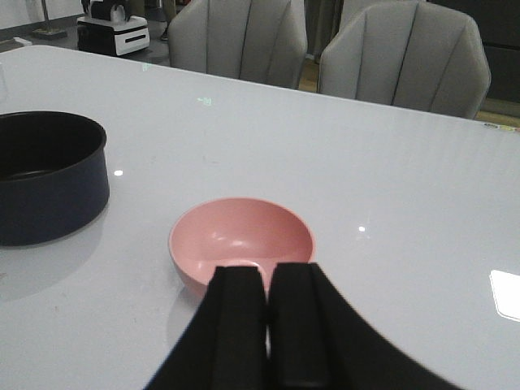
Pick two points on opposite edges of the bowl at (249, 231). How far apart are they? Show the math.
Real size ≈ 13.1 cm
Edge pixels: (170, 250), (312, 238)
Size in the image = √((312 − 170)² + (250 − 238)²) = 143 px
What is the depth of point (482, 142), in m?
0.73
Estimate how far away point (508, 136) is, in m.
0.76
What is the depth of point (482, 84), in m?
1.07
